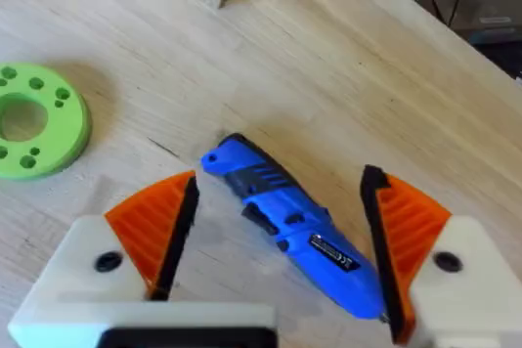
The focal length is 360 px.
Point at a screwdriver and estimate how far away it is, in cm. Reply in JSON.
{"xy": [290, 235], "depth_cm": 30.0}
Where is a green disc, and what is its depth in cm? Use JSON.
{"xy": [21, 120], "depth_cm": 28.8}
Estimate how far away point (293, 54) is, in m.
0.386
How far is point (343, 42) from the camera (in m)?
0.410
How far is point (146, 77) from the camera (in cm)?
33.1
